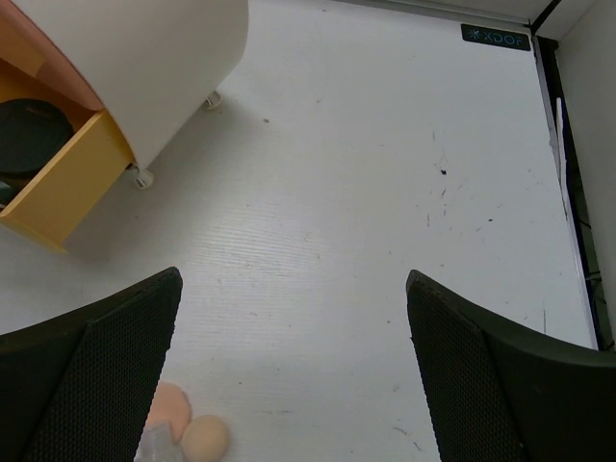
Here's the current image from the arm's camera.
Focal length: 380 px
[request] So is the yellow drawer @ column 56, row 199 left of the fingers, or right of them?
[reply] left
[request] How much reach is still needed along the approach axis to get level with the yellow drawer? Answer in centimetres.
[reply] 9.4
